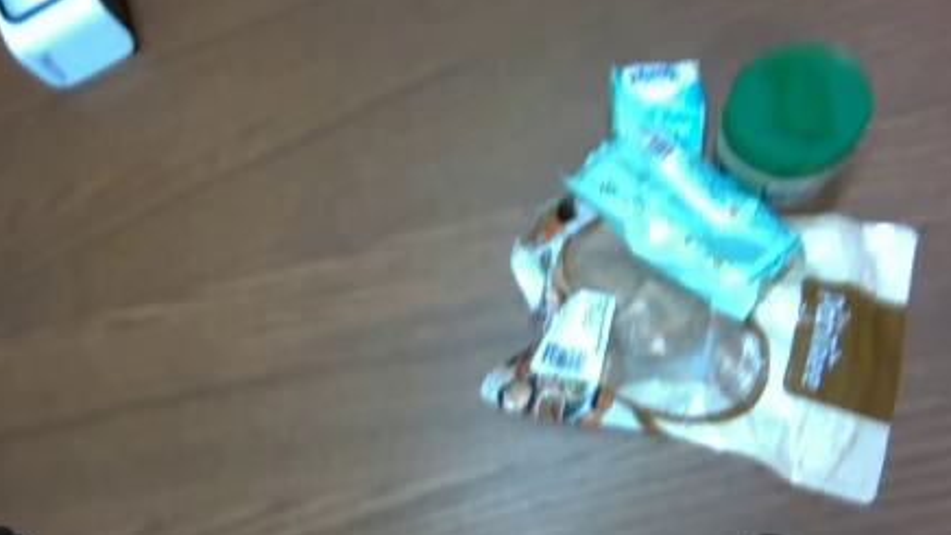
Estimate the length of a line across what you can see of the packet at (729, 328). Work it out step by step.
Real size ≈ 21.0 cm
Endpoints: (518, 279), (900, 368)
Apparent size = √((900 − 518)² + (368 − 279)²) = 392 px
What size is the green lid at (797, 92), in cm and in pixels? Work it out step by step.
Real size ≈ 6.8 cm
Endpoints: (797, 44), (797, 175)
Apparent size = 175 − 44 = 131 px
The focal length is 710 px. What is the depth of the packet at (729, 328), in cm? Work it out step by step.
Depth = focal length × real size / apparent size = 710 × 21.0 / 392 = 38.0 cm
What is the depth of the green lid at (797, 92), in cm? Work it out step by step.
Depth = focal length × real size / apparent size = 710 × 6.8 / 131 = 36.9 cm
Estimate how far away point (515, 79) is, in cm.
48.9
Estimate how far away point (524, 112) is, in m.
0.48
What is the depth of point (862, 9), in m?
0.43
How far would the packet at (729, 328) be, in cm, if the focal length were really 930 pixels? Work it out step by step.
Depth = focal length × real size / apparent size = 930 × 21.0 / 392 = 49.8 cm
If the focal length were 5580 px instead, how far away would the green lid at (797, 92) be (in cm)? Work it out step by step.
Depth = focal length × real size / apparent size = 5580 × 6.8 / 131 = 289.6 cm
